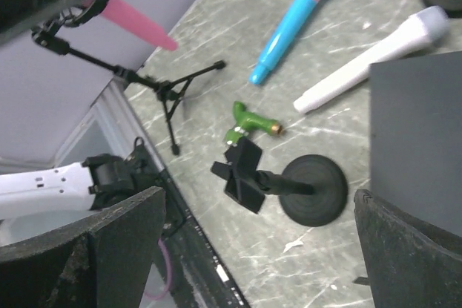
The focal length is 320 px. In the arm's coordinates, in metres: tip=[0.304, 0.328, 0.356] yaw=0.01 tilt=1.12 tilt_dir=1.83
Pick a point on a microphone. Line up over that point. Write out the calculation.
Microphone: at (423, 29)
Where the gripper would land: (380, 208)
Offset right in the image: about 0.075 m
Offset up in the image: about 0.228 m
Image right, in the arm's axes = (cos(yaw), sin(yaw)) = (cos(0.01), sin(0.01)) = (1.000, 0.010)
Image up, in the arm's axes = (-sin(yaw), cos(yaw)) = (-0.010, 1.000)
Move = offset right * image right + offset up * image up = 0.075 * (1.000, 0.010) + 0.228 * (-0.010, 1.000) = (0.073, 0.229) m
New position = tip + move = (0.304, 0.328) + (0.073, 0.229) = (0.377, 0.557) m
Length of the move = sqrt(0.073^2 + 0.229^2) = 0.240 m
Lined up before moving (within 0.02 m)? 0.240 >= 0.02, so no
